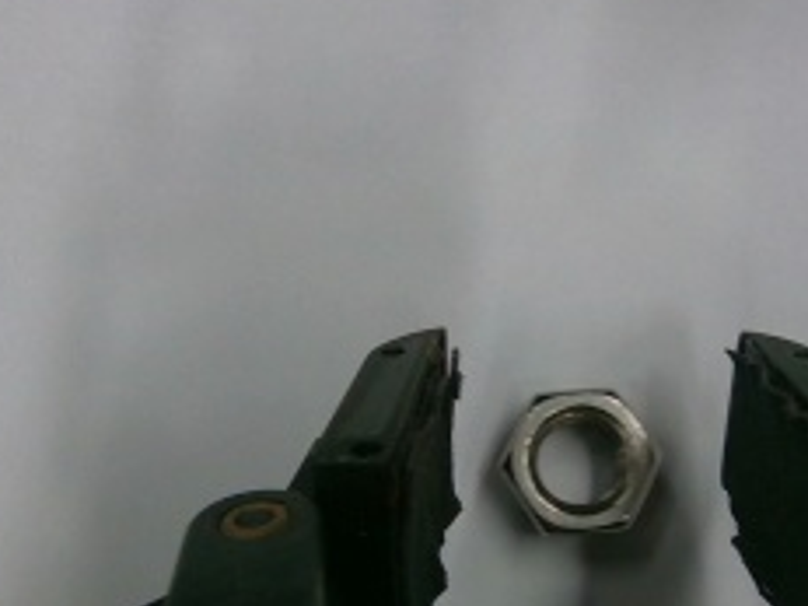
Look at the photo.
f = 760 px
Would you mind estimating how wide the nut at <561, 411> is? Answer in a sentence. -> A grasp on the nut at <561, 411> requires a jaw opening of about 0.9 inches.
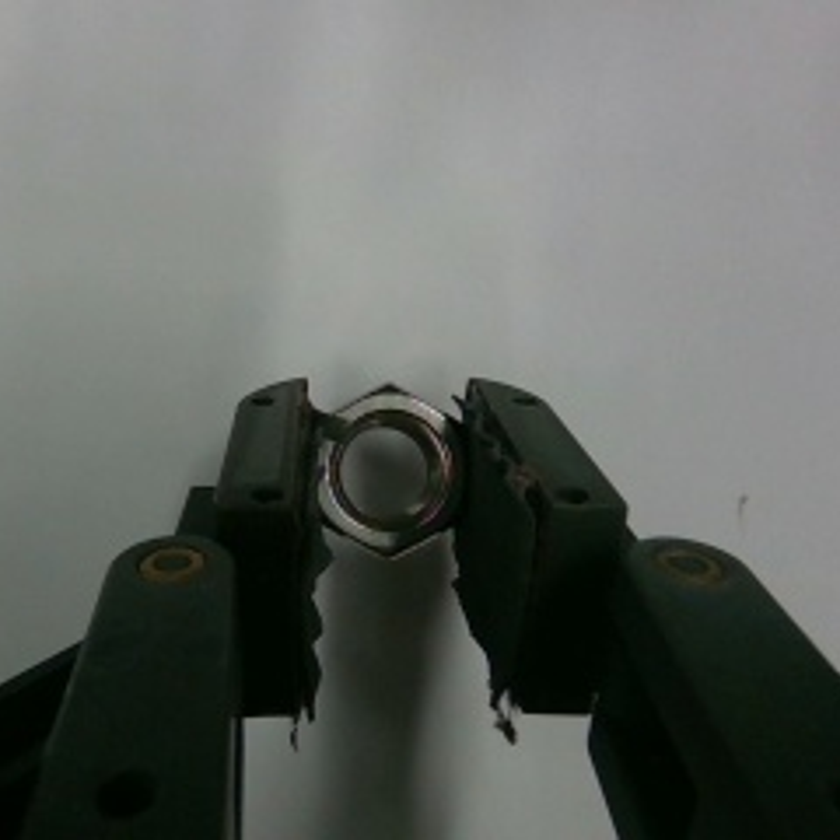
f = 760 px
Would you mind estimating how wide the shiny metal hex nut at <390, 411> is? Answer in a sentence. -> A grasp on the shiny metal hex nut at <390, 411> requires a jaw opening of about 0.7 inches.
